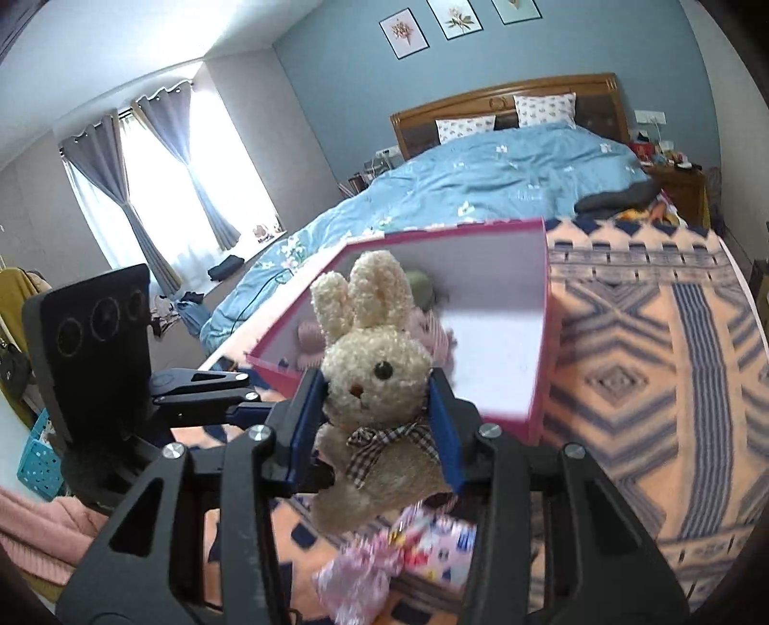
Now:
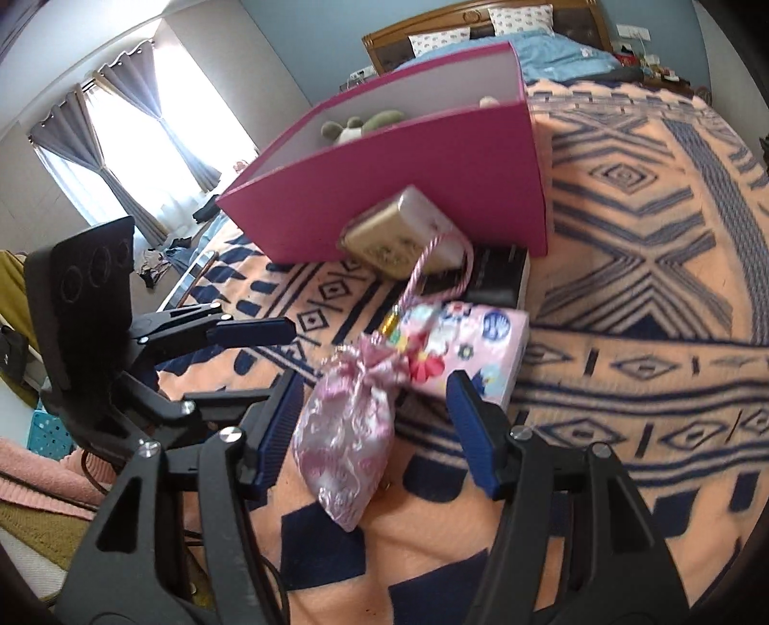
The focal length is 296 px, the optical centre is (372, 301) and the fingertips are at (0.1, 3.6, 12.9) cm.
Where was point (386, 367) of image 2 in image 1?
[389, 563]
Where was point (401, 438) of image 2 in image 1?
[393, 590]
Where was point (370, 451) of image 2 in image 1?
[373, 605]
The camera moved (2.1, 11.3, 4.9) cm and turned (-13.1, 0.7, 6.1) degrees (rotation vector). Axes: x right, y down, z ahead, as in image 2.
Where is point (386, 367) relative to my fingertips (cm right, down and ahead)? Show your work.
Same point in image 1: (389, 563)
Lens distortion: too large to triangulate
Depth by eye ≈ 13.4 cm
Right of the camera = (x − centre x) × depth ÷ focal length = (386 − 372) × 13.4 ÷ 296 = 0.6 cm
Down from the camera = (y − centre y) × depth ÷ focal length = (367 − 301) × 13.4 ÷ 296 = 3.0 cm
Offset = (right, down, depth) − fingertips = (0.6, 3.0, 13.4) − (0.1, 3.6, 12.9) = (0.5, -0.6, 0.5) cm
Between the fingers? maybe
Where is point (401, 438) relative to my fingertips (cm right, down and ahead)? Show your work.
Same point in image 1: (393, 590)
Lens distortion: too large to triangulate
Depth by eye ≈ 14.9 cm
Right of the camera ≈ 1.6 cm
Down from the camera ≈ 7.5 cm
Offset = (right, down, depth) − fingertips = (1.6, 7.5, 14.9) − (0.1, 3.6, 12.9) = (1.5, 3.9, 2.0) cm
Between the fingers? no
